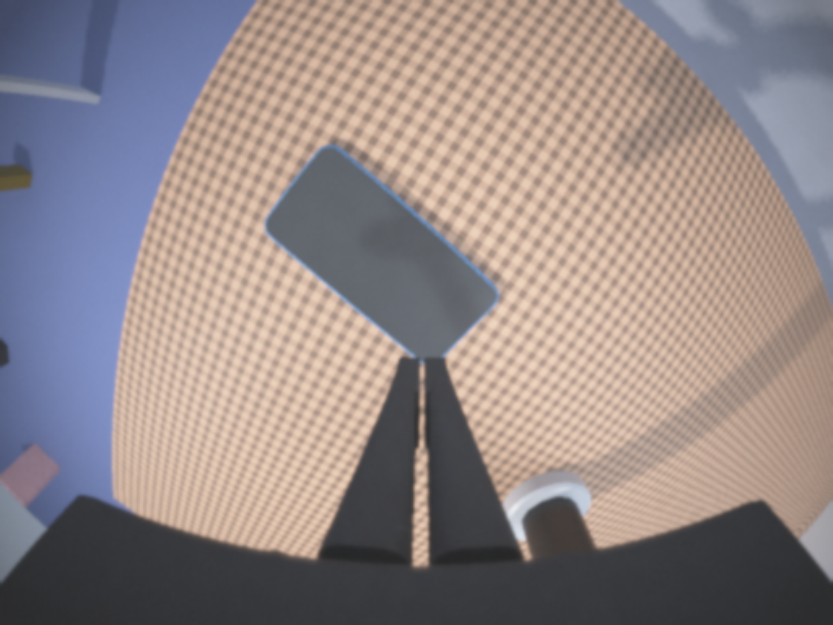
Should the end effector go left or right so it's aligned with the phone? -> left
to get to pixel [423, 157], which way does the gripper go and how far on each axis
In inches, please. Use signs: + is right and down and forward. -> [+0.0, -3.4, +5.4]
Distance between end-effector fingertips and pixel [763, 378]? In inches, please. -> 17.5
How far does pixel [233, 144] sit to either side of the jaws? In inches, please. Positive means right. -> -5.2
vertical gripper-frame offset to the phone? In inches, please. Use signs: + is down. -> -0.9
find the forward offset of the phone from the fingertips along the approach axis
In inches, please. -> 5.1
